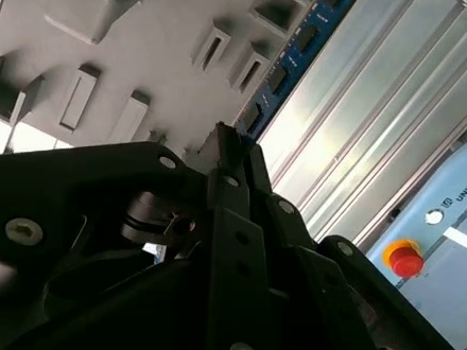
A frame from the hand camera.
- How far from the camera would you say the red button at 407,262 is?
- approximately 39.3 centimeters
- Planning a pinch grasp: is the red button at 407,262 narrower than the 1.7 centimeters finger gap? Return a boolean.
- false
